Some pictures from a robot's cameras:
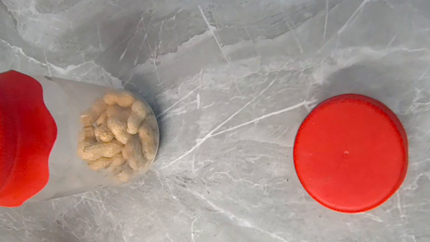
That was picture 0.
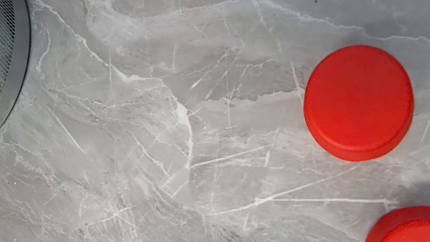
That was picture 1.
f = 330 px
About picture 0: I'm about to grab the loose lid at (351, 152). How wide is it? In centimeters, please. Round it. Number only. 7
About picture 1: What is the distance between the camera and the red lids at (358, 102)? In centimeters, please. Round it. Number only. 21
